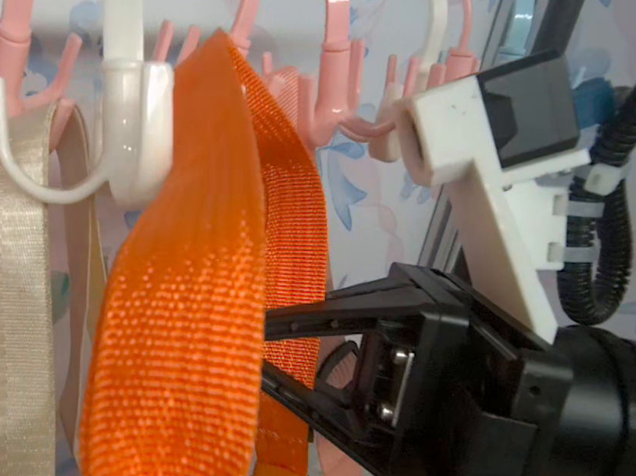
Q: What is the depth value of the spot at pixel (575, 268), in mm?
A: 227 mm.
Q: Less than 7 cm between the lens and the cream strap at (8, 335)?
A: No.
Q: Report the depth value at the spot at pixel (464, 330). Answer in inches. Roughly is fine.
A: 8 in.
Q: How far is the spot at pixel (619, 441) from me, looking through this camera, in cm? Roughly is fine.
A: 20 cm.
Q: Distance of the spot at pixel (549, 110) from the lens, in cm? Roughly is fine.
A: 19 cm.
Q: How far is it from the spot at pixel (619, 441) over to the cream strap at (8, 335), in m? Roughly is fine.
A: 0.20 m.
